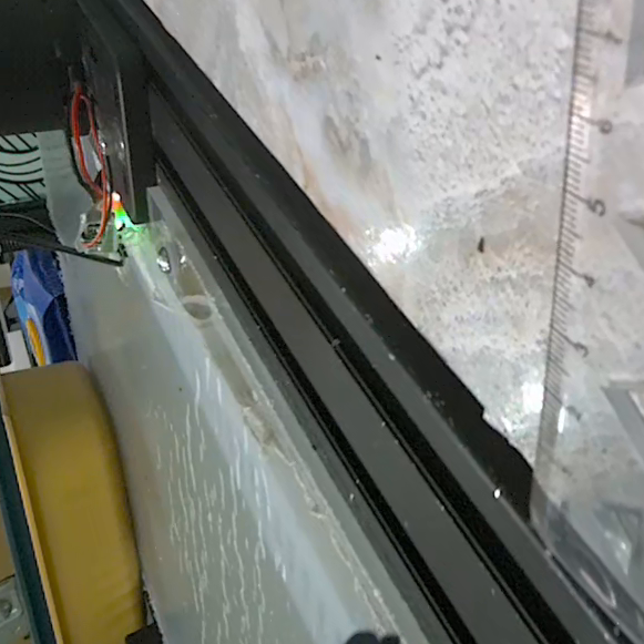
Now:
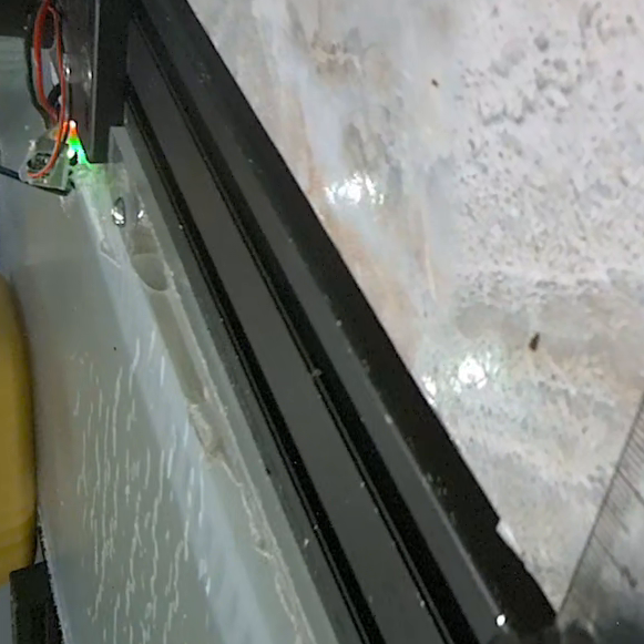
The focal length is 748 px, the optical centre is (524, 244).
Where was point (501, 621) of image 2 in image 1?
[498, 495]
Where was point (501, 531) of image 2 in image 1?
[487, 419]
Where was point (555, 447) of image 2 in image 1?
[510, 328]
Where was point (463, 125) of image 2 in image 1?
[403, 85]
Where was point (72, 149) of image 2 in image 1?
[119, 218]
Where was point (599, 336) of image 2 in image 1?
[522, 221]
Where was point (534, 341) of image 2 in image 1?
[481, 245]
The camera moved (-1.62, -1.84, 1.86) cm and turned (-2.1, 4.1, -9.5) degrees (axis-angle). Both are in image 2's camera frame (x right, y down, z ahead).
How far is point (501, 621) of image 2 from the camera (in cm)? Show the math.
In image 1: (498, 495)
Lens distortion: small, but non-square pixels can throw off triangulation
Depth: about 10.6 cm
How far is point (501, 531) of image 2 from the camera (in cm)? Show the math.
In image 1: (487, 419)
Lens distortion: small, but non-square pixels can throw off triangulation
Depth: about 10.8 cm
